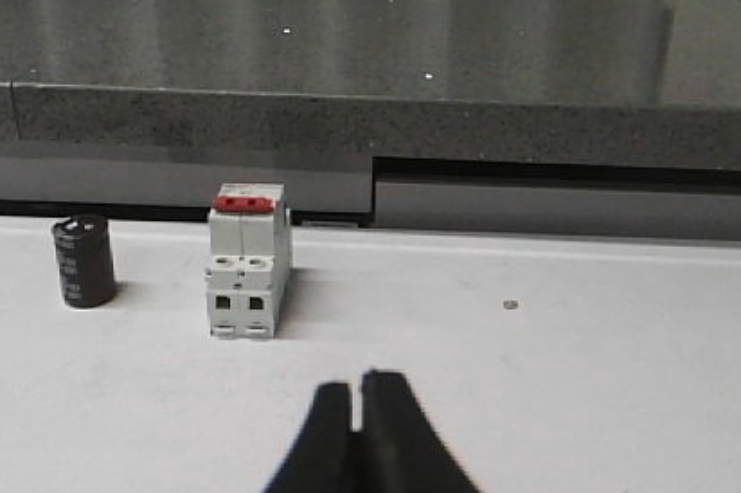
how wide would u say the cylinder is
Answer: Around 0.028 m across.
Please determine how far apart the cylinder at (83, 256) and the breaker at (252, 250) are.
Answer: The distance is about 0.098 m.
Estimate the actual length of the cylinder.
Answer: close to 0.053 m
